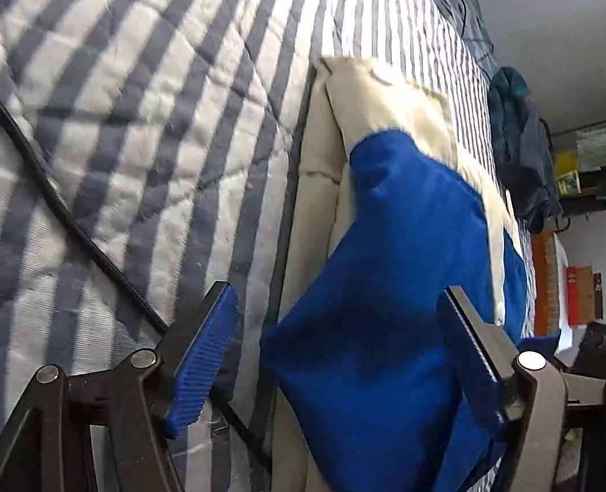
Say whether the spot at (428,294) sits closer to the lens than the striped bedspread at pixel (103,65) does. No
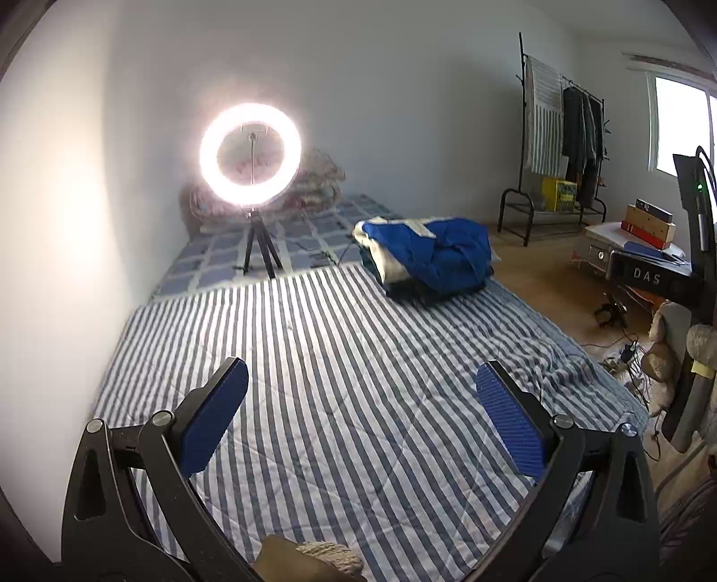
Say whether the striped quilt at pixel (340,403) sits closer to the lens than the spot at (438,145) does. Yes
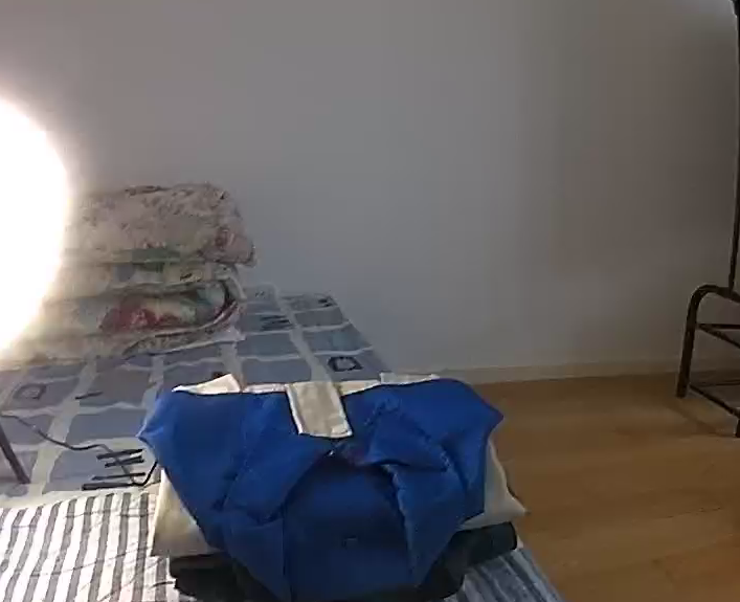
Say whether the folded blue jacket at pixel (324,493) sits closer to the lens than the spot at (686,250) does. Yes
